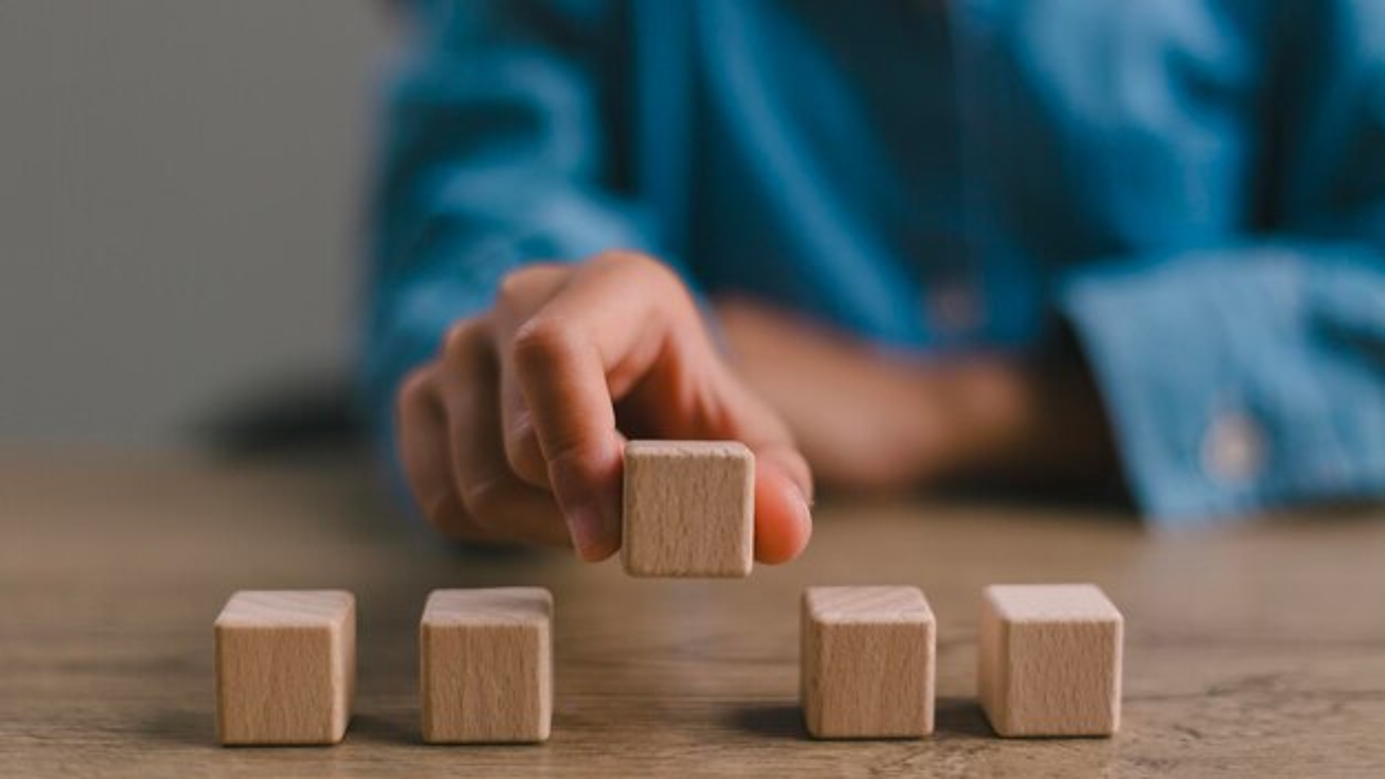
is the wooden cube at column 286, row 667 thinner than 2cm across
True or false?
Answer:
false
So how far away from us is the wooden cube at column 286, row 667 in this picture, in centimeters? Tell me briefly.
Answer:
54.6cm or so.
